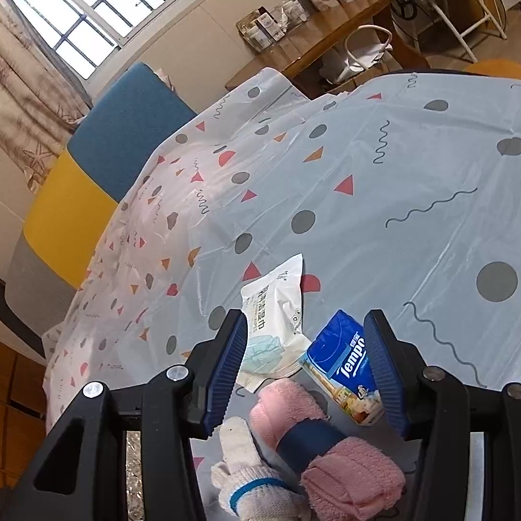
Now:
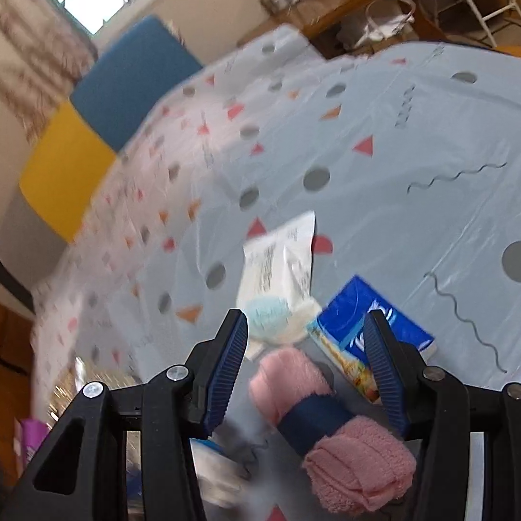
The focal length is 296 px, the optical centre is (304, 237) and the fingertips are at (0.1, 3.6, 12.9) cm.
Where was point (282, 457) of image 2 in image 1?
[282, 477]
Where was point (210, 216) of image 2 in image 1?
[208, 262]
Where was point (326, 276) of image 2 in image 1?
[315, 313]
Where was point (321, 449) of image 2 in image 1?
[314, 467]
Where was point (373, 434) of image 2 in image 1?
[361, 452]
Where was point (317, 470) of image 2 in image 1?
[313, 486]
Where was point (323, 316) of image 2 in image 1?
[312, 349]
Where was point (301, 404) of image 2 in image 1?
[296, 428]
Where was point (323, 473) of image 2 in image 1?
[317, 488]
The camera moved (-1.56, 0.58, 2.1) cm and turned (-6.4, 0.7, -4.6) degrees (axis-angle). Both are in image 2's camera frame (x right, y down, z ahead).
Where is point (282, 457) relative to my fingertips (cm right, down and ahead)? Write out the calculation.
In image 1: (282, 477)
Lens distortion: too large to triangulate
Depth ≈ 17.5 cm
Right of the camera ≈ -1.6 cm
Down from the camera ≈ 16.3 cm
Offset = (right, down, depth) - fingertips = (-1.6, 16.3, 17.5) - (0.1, 3.6, 12.9) = (-1.7, 12.7, 4.6) cm
Between the fingers? no
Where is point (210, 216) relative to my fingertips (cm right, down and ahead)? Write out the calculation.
In image 1: (208, 262)
Lens distortion: small
With the camera's turn undone = (208, 262) rotated by (6.4, -0.7, 4.6) degrees = (204, 221)
Disparity in x = 204 - 210 = -6 px, too small to triangulate
Depth ≈ 36.3 cm
Right of the camera ≈ -11.9 cm
Down from the camera ≈ -2.6 cm
Offset = (right, down, depth) - fingertips = (-11.9, -2.6, 36.3) - (0.1, 3.6, 12.9) = (-12.0, -6.2, 23.4) cm
Between the fingers? no
